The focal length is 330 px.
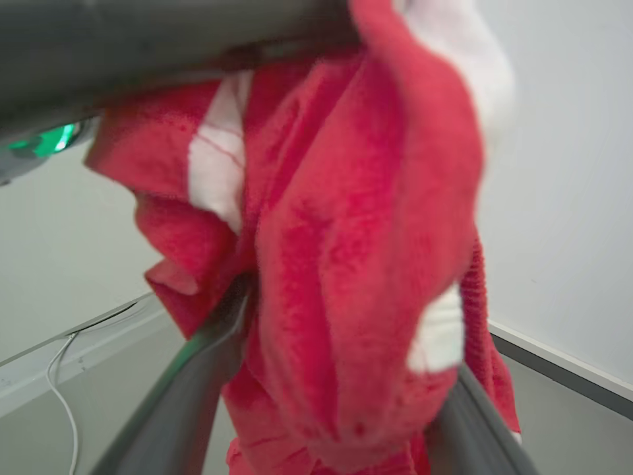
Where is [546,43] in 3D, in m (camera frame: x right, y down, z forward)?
(0.343, -0.289, 0.478)

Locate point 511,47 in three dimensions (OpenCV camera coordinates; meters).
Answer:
(0.306, -0.299, 0.510)

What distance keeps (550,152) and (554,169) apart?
0.03 metres

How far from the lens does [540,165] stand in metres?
0.54

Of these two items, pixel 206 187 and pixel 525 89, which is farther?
pixel 525 89

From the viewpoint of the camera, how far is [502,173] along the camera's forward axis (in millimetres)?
585

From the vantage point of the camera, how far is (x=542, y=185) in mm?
543

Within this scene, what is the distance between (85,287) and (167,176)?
2.298 feet

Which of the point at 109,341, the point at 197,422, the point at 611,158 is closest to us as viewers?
the point at 197,422

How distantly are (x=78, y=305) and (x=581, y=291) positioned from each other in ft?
3.11

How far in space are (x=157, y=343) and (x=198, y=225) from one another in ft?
2.39

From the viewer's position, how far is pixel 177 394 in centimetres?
6.1

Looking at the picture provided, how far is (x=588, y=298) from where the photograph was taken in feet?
1.79

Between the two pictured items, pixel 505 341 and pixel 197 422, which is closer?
pixel 197 422

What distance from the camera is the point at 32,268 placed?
1.783 feet

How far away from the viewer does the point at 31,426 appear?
510 millimetres

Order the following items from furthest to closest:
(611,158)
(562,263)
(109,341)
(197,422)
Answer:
(109,341)
(562,263)
(611,158)
(197,422)

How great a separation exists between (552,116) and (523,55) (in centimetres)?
10.5

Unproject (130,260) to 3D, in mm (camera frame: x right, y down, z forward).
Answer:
(-393, 50, 678)

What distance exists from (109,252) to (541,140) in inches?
32.02

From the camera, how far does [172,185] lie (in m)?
0.07

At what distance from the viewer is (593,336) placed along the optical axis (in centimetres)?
55.7

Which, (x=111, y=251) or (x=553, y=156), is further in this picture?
(x=111, y=251)
